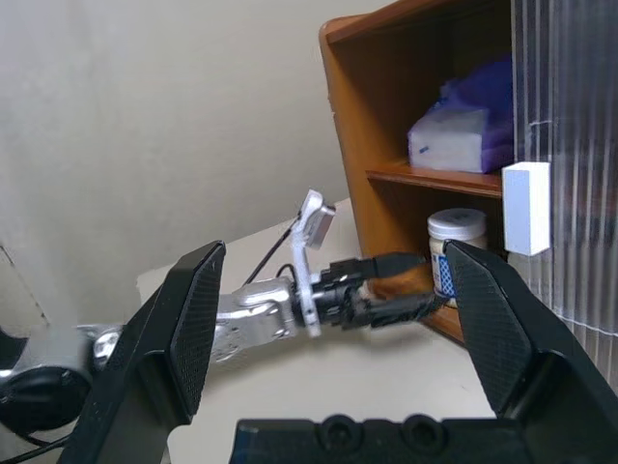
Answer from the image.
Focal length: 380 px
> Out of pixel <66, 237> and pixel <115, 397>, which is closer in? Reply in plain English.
It looks like pixel <115, 397> is nearer.
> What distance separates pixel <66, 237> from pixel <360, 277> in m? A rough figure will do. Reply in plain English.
I'd say 0.73 m.
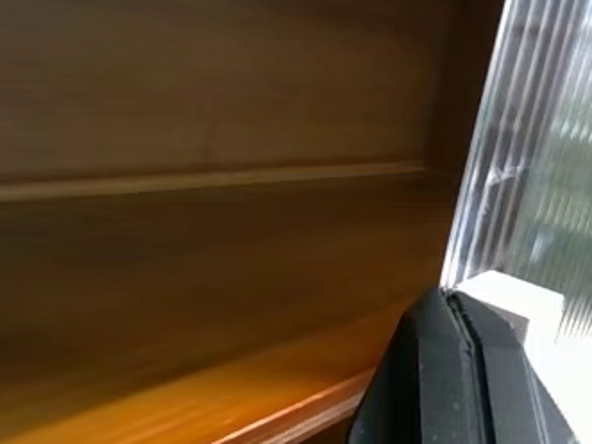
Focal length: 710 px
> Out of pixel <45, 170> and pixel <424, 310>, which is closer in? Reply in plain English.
It looks like pixel <424, 310> is nearer.
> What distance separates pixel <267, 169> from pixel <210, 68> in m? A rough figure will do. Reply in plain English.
I'd say 0.07 m.
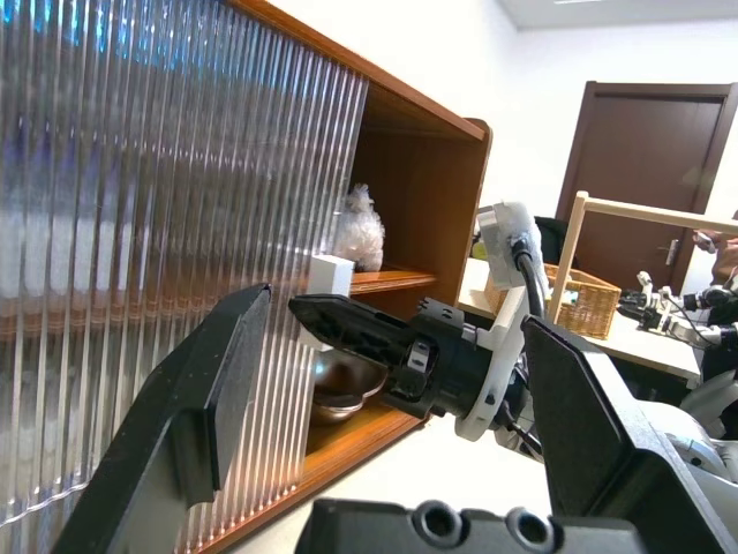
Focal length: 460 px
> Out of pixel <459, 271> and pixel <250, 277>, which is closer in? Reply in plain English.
It looks like pixel <250, 277> is nearer.
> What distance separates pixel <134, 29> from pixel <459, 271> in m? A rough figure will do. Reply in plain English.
I'd say 0.37 m.
